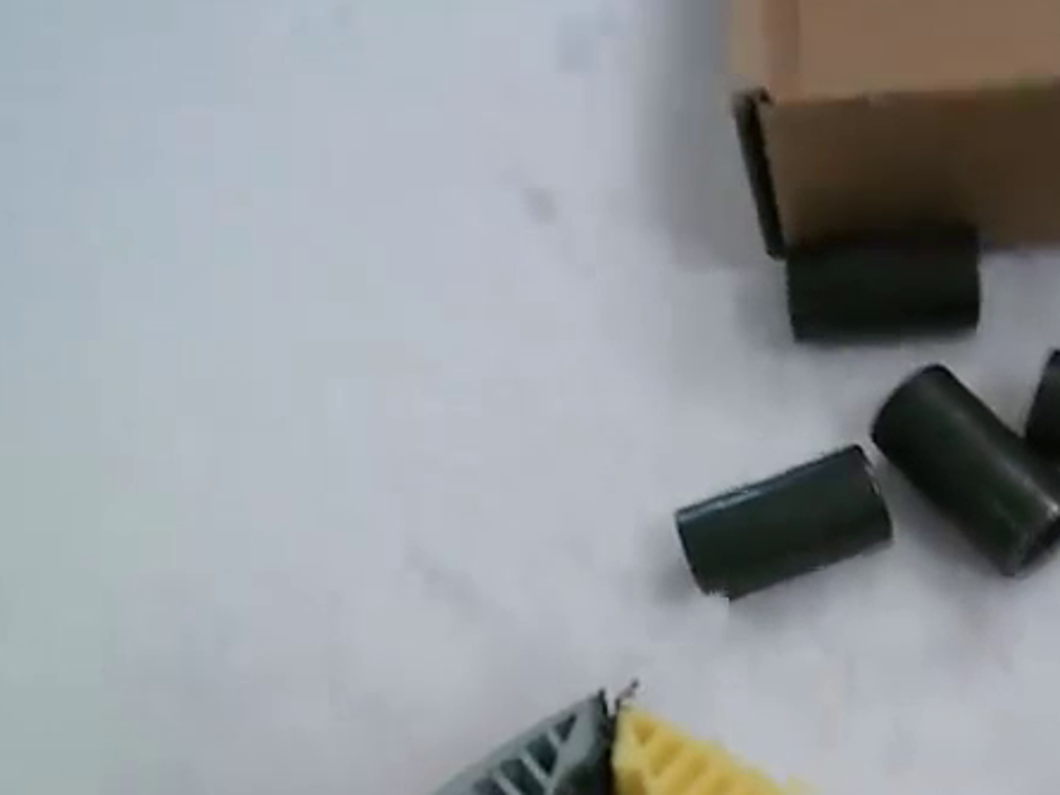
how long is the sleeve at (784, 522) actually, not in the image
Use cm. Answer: 3.3
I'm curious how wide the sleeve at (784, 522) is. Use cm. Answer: 1.7
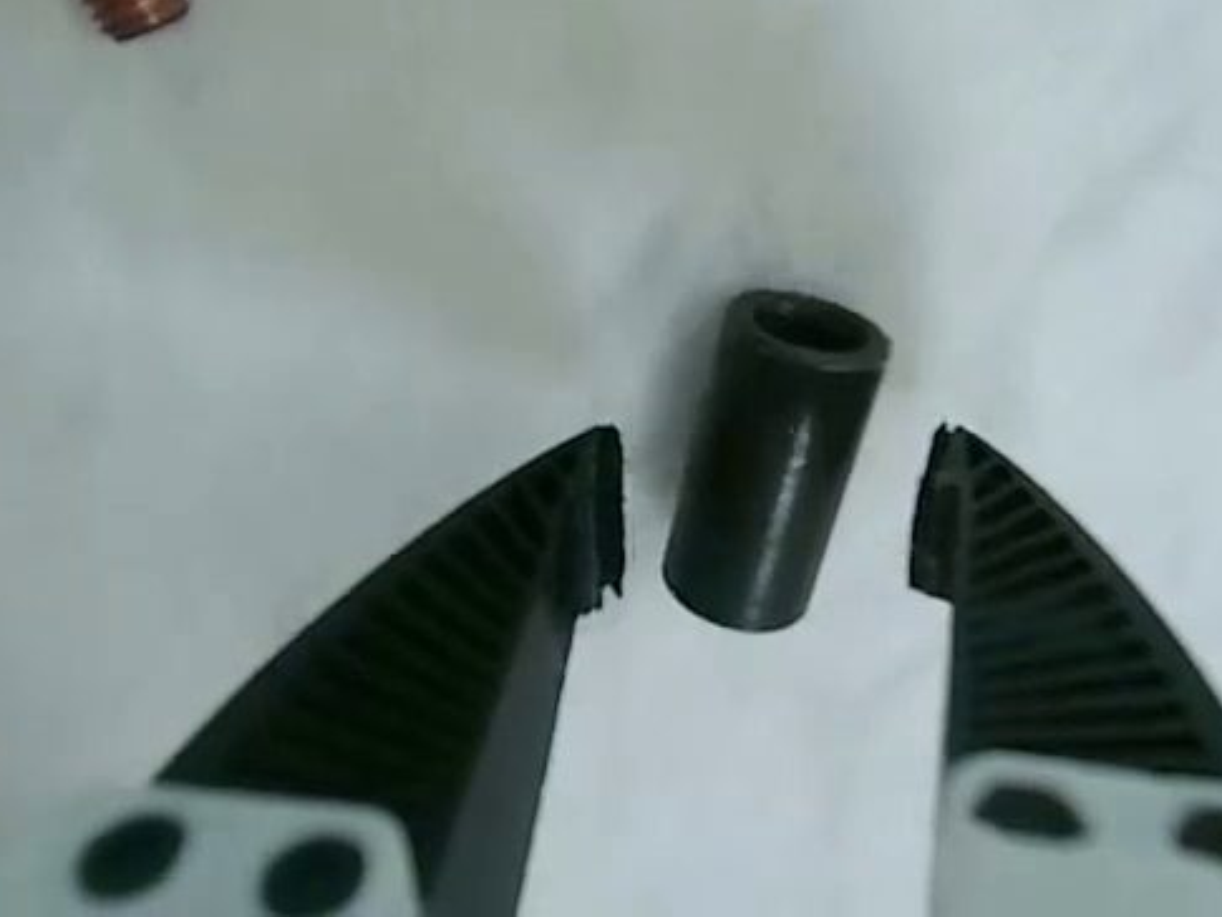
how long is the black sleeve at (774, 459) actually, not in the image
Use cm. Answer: 4.1
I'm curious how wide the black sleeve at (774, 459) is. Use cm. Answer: 1.9
